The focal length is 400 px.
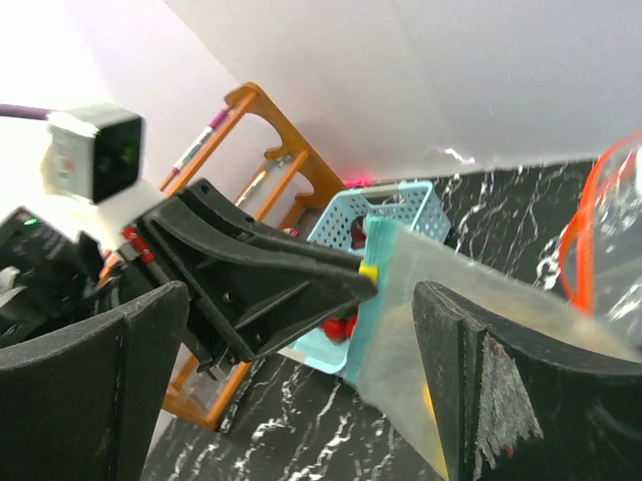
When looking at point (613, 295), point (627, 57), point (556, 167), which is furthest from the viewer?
point (556, 167)

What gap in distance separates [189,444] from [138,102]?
1.986 feet

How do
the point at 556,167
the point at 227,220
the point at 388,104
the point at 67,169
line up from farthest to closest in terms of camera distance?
1. the point at 388,104
2. the point at 556,167
3. the point at 227,220
4. the point at 67,169

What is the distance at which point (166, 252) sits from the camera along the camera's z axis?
20.2 centimetres

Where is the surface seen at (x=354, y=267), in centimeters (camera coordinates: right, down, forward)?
(1.8, 1.3, 21.9)

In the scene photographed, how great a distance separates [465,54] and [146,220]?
0.473 meters

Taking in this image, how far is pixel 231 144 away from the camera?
31.96 inches

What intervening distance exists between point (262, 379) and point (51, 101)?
566mm

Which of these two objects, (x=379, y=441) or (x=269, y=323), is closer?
(x=269, y=323)

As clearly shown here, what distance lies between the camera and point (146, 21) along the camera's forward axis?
70.2 centimetres

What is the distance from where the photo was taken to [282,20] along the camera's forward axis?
626mm

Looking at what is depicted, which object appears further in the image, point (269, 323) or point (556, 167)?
point (556, 167)

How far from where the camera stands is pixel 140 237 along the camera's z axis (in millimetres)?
195

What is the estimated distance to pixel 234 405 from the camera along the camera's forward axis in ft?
2.134

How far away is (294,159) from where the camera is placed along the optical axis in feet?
2.413

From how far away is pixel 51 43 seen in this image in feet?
2.050

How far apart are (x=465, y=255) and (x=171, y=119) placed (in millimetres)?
579

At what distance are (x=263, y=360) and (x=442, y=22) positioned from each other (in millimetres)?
570

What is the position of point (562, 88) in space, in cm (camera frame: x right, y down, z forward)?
(28.9, -18.7, 46.9)

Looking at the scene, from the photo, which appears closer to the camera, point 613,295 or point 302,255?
point 302,255

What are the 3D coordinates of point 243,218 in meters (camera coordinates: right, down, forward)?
(-0.046, -0.015, 0.233)

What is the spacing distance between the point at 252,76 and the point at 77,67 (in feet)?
0.985

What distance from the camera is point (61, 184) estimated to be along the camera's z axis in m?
0.193
